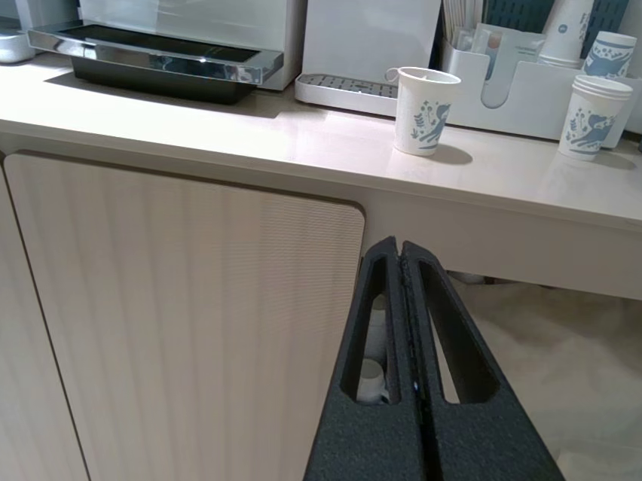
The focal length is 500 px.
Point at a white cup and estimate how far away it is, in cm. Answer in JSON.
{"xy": [612, 50], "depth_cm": 68.4}
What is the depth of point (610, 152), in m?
0.743
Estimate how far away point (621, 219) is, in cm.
53.1
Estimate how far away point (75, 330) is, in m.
0.658
